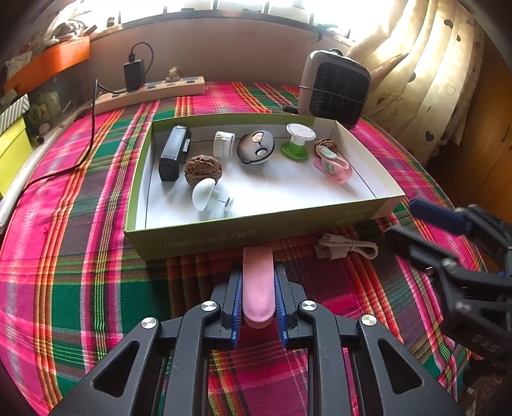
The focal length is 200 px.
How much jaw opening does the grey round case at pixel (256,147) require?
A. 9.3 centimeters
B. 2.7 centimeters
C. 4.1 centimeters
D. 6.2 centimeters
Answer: C
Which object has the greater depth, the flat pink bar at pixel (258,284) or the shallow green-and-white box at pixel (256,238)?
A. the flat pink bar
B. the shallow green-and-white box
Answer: B
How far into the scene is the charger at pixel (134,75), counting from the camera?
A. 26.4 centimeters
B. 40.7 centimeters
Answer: A
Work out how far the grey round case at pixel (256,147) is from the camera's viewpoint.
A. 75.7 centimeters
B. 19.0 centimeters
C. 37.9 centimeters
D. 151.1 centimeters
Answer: B
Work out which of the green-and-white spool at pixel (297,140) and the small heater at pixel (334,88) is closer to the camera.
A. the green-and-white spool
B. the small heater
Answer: A
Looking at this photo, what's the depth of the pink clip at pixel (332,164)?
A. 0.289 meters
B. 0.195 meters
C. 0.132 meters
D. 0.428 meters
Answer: B
